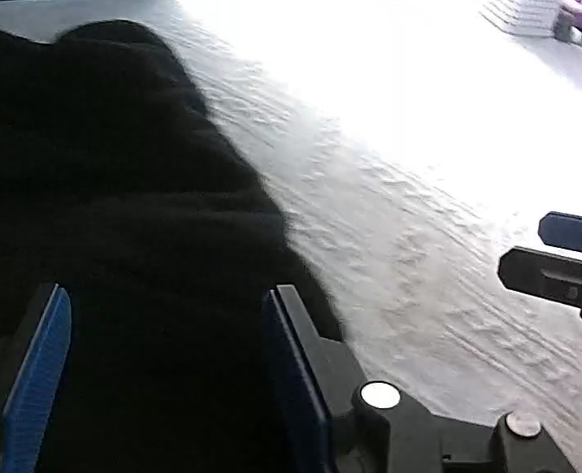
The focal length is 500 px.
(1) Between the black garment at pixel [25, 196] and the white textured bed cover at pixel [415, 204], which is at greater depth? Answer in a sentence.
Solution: For the black garment at pixel [25, 196] versus the white textured bed cover at pixel [415, 204], the deeper object is the white textured bed cover.
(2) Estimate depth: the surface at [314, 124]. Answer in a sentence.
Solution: The z-distance from the camera to the surface at [314, 124] is 0.332 metres.
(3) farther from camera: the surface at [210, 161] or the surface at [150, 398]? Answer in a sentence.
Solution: Ranking the surface at [210, 161] and the surface at [150, 398] by depth, the farther comes out as the surface at [210, 161].
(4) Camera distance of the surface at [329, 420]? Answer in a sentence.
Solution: From the lens, the surface at [329, 420] is about 0.077 metres away.
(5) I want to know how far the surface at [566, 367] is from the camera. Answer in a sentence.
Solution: Measured from the camera, the surface at [566, 367] is 0.223 metres away.
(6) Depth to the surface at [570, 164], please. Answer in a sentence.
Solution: The camera is separated from the surface at [570, 164] by 0.352 metres.
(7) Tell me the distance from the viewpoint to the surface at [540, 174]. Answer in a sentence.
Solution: In camera coordinates, the surface at [540, 174] has a depth of 0.336 metres.
